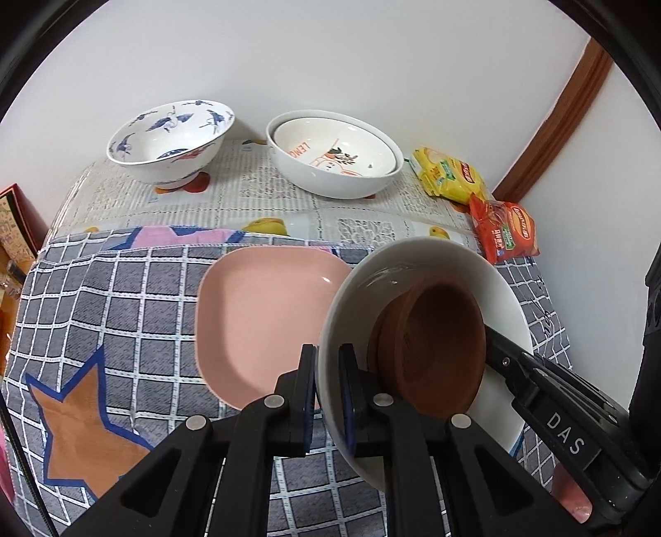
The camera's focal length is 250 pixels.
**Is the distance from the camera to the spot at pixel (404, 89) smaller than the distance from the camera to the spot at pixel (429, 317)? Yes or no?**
No.

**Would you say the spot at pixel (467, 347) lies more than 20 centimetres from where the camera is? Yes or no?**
No.

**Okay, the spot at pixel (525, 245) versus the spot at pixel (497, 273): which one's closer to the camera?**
The spot at pixel (497, 273).

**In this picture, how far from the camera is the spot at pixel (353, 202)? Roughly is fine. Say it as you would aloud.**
Thirty-four centimetres.

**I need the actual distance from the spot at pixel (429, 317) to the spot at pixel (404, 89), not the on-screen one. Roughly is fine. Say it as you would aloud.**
Forty-two centimetres.

